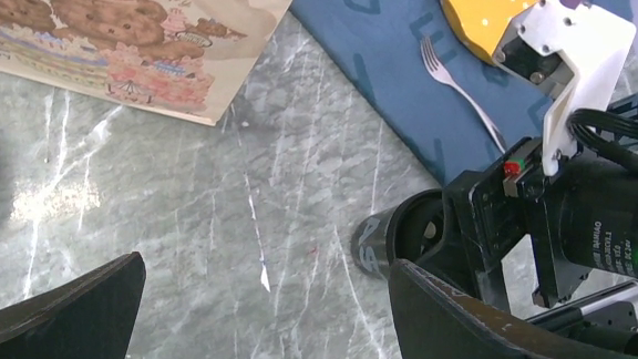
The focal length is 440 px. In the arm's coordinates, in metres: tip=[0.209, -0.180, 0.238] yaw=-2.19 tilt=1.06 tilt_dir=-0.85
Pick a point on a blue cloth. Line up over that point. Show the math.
Blue cloth: at (366, 1)
Going straight down, the gripper lands at: (172, 271)
Offset right in the picture ≈ 0.180 m
Offset up in the picture ≈ 0.276 m
Picture right, in the arm's axes = (cos(yaw), sin(yaw)) = (cos(-2.19), sin(-2.19)) = (-0.580, -0.814)
Picture up, in the arm's axes = (-sin(yaw), cos(yaw)) = (0.814, -0.580)
Move = offset right × picture right + offset up × picture up = 0.180 × (-0.580, -0.814) + 0.276 × (0.814, -0.580) = (0.120, -0.307) m
New position = tip + move = (0.209, -0.180) + (0.120, -0.307) = (0.329, -0.487) m
Distance to move = √(0.120² + (-0.307)²) = 0.330 m
Already lined up (within 0.02 m)? 0.330 ≥ 0.02, so no
